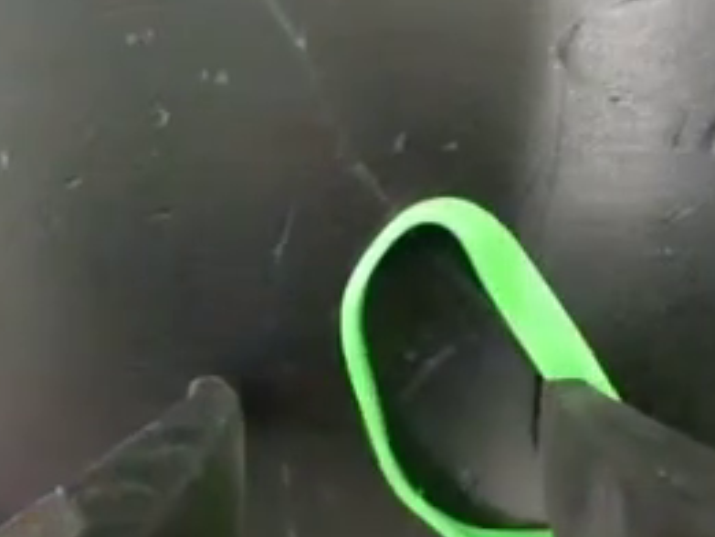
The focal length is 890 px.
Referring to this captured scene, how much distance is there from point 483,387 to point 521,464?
0.01 m

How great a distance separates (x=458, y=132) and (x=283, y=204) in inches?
0.87

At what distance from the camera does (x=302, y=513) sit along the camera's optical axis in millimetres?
115

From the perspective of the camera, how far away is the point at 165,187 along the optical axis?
4.20 inches

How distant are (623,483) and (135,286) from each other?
0.202 feet

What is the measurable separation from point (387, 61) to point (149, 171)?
0.03m

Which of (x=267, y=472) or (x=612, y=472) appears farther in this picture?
(x=267, y=472)

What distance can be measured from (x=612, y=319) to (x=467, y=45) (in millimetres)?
36

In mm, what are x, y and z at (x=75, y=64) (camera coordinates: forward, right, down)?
(104, -34, -24)

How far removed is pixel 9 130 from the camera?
0.11m

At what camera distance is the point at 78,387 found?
0.372ft

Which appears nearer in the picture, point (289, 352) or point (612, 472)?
point (612, 472)

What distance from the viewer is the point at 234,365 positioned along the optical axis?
111 mm

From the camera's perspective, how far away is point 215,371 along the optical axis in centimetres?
11.1

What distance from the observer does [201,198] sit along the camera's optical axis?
0.11 metres

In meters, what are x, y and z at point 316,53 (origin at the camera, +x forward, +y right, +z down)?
(0.102, -0.005, -0.025)

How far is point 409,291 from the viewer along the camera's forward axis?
10.7 centimetres

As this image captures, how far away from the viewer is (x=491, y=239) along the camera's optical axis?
0.10m

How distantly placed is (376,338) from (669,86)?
0.145ft

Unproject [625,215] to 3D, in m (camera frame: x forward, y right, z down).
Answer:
(0.103, 0.031, -0.006)

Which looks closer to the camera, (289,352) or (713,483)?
(713,483)
